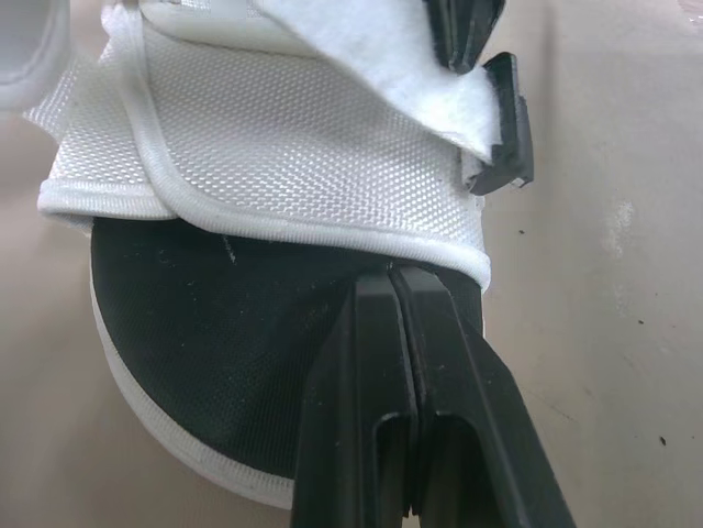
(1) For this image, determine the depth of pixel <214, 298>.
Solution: 9.3 cm
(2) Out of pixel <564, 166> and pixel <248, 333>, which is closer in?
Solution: pixel <248, 333>
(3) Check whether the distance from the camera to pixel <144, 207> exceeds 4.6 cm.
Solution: yes
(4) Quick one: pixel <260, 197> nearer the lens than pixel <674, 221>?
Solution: yes
